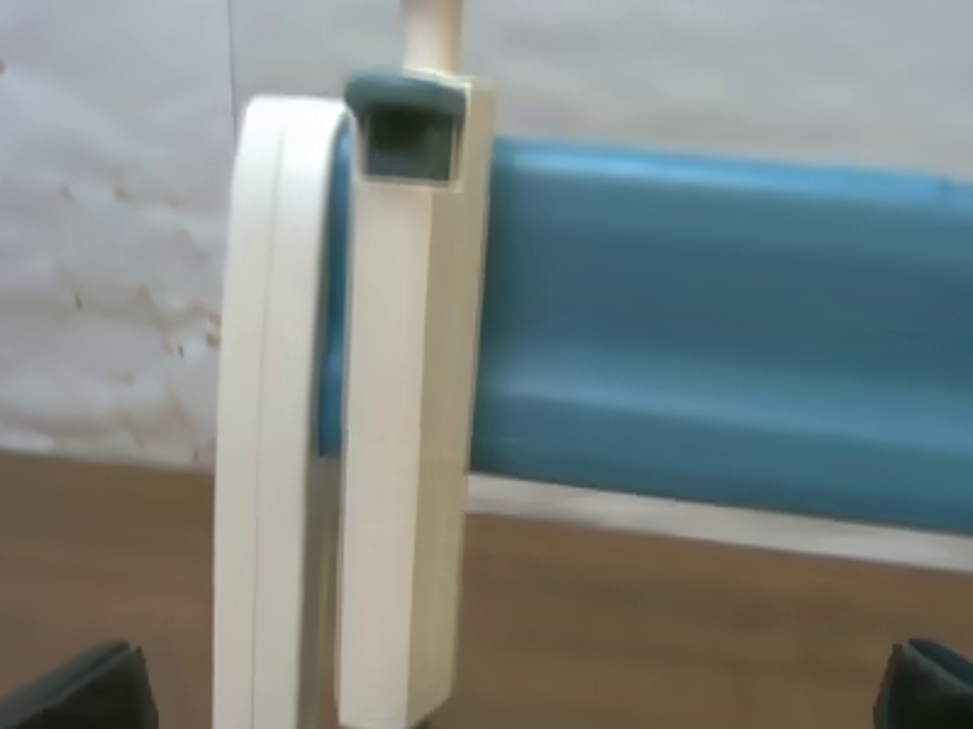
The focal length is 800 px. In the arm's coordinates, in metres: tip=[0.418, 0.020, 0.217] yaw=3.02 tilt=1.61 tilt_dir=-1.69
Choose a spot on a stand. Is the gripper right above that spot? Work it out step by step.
Stand: pixel (886, 327)
Spot straight below the gripper: below the image
Offset right in the image ≈ 0.074 m
Offset up in the image ≈ 0.079 m
Image right, in the arm's axes = (cos(yaw), sin(yaw)) = (cos(3.02), sin(3.02)) = (-0.993, 0.121)
Image up, in the arm's axes = (-sin(yaw), cos(yaw)) = (-0.121, -0.993)
Move = offset right * image right + offset up * image up = 0.074 * (-0.993, 0.121) + 0.079 * (-0.121, -0.993) = (-0.083, -0.069) m
Target = tip + move = (0.418, 0.020) + (-0.083, -0.069) = (0.335, -0.049) m
Distance to move = sqrt((-0.083)^2 + (-0.069)^2) = 0.108 m
Lined up (within 0.02 m)? 0.108 >= 0.02, so no
